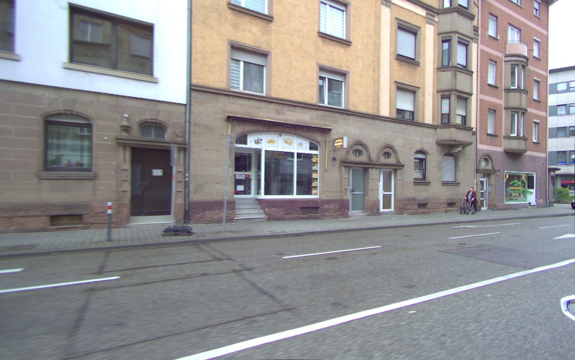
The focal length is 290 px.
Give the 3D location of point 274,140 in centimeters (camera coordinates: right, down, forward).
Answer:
(-66, -171, 1253)

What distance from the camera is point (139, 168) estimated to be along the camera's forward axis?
10215 mm

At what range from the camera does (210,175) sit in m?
11.0

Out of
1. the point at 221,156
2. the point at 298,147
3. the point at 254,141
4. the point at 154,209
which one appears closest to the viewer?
the point at 154,209

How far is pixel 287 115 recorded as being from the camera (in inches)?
500

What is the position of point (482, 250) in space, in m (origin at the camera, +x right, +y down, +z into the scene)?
(4.58, 1.54, 6.99)

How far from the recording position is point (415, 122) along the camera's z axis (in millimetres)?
16614

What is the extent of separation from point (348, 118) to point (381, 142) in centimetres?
237

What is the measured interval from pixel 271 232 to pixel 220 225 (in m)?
1.90

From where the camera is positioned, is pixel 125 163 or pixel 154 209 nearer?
pixel 125 163

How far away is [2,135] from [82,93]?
228 cm

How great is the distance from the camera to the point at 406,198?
1629cm

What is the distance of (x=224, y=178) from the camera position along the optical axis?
11.3 meters

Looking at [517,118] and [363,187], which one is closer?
[363,187]

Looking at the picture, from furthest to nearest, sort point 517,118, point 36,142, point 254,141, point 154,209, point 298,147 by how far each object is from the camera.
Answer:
point 517,118, point 298,147, point 254,141, point 154,209, point 36,142

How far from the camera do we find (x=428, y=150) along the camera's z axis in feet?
56.6

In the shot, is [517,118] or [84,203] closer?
[84,203]

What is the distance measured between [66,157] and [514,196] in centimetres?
2819

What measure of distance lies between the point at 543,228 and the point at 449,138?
744cm

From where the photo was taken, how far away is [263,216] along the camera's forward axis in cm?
1191

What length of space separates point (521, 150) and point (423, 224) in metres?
15.1

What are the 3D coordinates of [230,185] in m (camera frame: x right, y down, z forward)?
(-2.32, 0.12, 11.44)

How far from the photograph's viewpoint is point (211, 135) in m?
11.1
